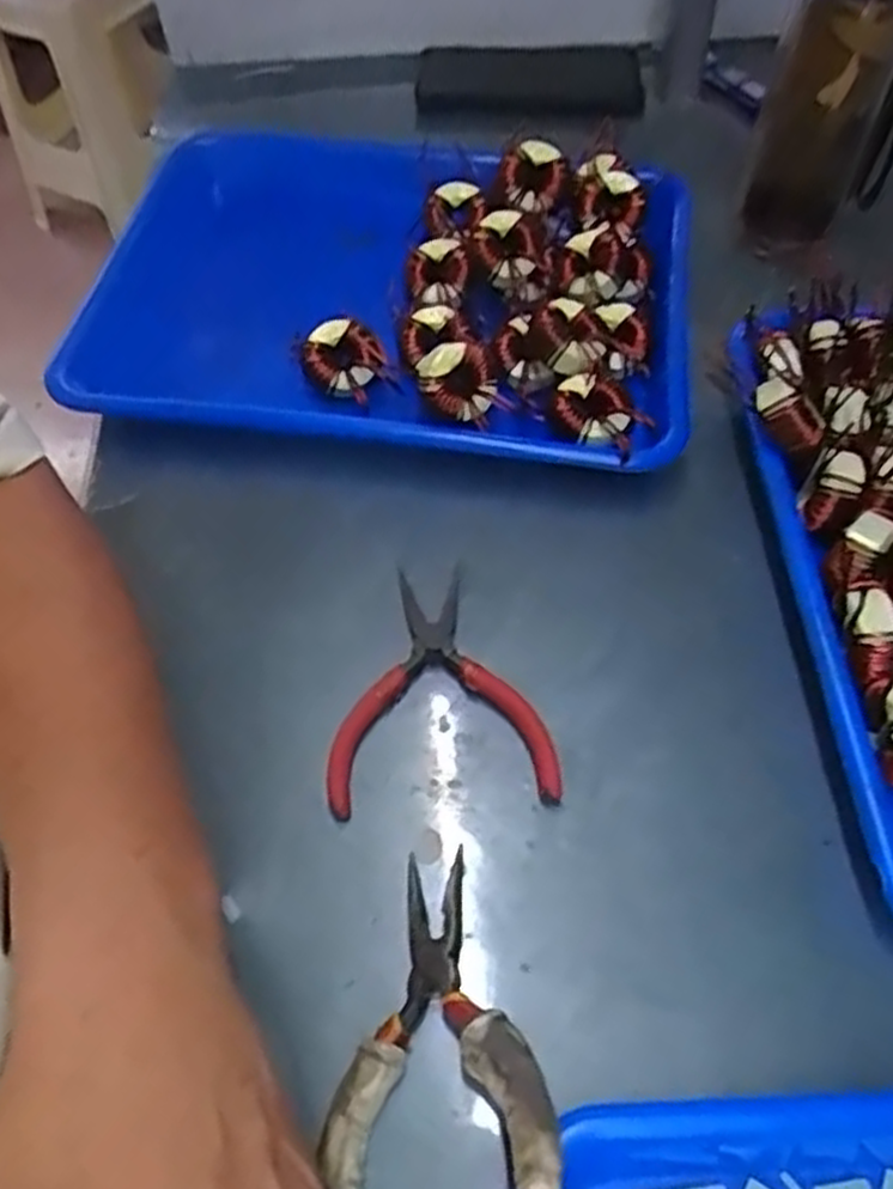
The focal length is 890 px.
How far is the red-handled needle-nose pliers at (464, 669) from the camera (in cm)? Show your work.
Opposite edges: (398, 571), (556, 805)
Physical span parallel to the image plane ≈ 12.2 cm
Span in the image = sqrt((556 - 398)^2 + (805 - 571)^2) = 282 px
Distance from the camera = focal length * physical span / span in the image = 890 * 12.2 / 282 = 38.5 cm
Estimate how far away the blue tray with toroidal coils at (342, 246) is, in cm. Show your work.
Opposite edges: (47, 364), (688, 436)
Physical span parallel to the image plane ≈ 36.4 cm
Span in the image = sqrt((688 - 47)^2 + (436 - 364)^2) = 645 px
Distance from the camera = focal length * physical span / span in the image = 890 * 36.4 / 645 = 50.2 cm
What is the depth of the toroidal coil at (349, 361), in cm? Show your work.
Opposite edges: (323, 321), (364, 405)
Physical span parallel to the image plane ≈ 4.9 cm
Span in the image = sqrt((364 - 323)^2 + (405 - 321)^2) = 93 px
Distance from the camera = focal length * physical span / span in the image = 890 * 4.9 / 93 = 46.9 cm
